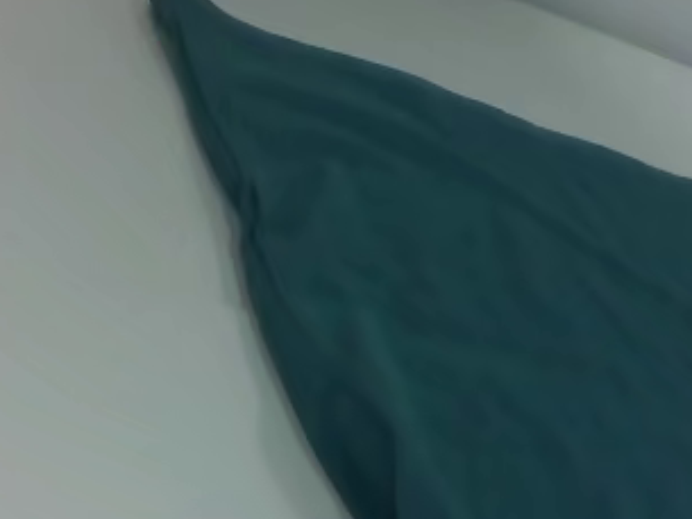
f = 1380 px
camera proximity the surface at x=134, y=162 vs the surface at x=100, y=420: the surface at x=100, y=420
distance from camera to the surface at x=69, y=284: 380 millimetres
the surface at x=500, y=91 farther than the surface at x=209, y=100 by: 225 millimetres
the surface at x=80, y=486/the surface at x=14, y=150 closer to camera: the surface at x=80, y=486
